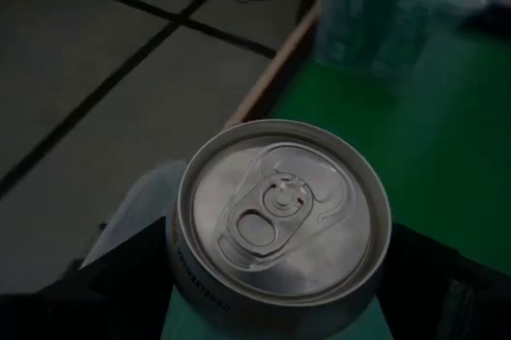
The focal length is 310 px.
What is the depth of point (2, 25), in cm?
189.0
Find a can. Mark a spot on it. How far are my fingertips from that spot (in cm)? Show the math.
Where the fingertips would meet: pixel (264, 232), depth ≈ 11.0 cm
Can: pixel (280, 224), depth ≈ 7.7 cm
Ahead = object depth - fingertip depth = 7.7 - 11.0 = -3.3 cm
Right of the fingertips ≈ 0.1 cm
Down from the fingertips ≈ -0.8 cm
Distance = sqrt(ahead^2 + right^2 + down^2) = sqrt((-3.3)^2 + 0.1^2 + (-0.8)^2) = 3.4 cm
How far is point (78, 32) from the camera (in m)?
1.857
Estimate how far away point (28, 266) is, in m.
1.180
